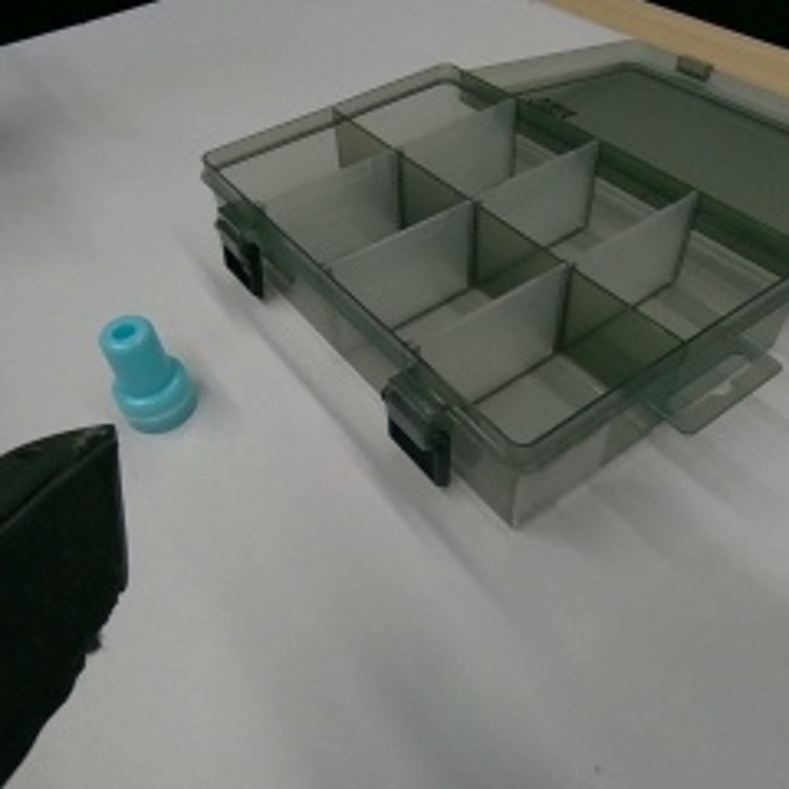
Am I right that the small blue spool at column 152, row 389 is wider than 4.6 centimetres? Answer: No.
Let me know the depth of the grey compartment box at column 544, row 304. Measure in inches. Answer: It's about 9.3 inches away.
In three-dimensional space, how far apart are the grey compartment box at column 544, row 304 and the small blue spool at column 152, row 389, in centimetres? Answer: 13.4 centimetres or so.
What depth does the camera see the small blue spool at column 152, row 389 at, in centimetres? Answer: It's 24.1 centimetres away.
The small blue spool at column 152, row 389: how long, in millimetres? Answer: Around 40 millimetres long.
